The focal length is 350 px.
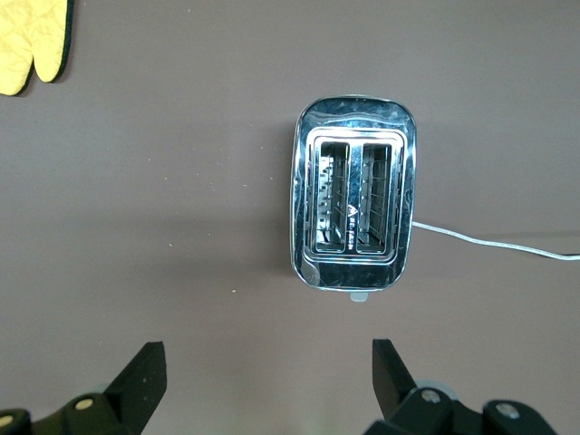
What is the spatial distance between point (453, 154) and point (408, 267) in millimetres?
211

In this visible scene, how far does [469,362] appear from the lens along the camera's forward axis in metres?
0.65

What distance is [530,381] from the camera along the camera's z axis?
2.130 feet

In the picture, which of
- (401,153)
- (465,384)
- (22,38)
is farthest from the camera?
(465,384)

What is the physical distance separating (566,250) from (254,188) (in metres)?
0.56

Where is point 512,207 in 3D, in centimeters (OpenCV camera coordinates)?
(38.4, -1.9, 60.6)

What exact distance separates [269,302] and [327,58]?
436 mm

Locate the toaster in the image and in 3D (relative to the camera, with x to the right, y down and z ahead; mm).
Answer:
(354,207), at (78, -15, 437)

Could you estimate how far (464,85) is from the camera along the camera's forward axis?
0.58 meters

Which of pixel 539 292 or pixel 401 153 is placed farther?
pixel 539 292

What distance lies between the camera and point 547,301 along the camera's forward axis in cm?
62.7

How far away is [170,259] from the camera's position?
63.6cm

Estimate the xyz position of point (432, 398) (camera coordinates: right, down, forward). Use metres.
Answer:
(0.041, 0.053, 0.102)

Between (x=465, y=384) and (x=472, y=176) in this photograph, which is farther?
(x=465, y=384)

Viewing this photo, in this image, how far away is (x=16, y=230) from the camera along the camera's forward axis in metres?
0.64

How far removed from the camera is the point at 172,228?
0.63m

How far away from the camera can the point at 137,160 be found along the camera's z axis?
2.014 ft

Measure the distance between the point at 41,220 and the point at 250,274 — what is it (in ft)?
1.29
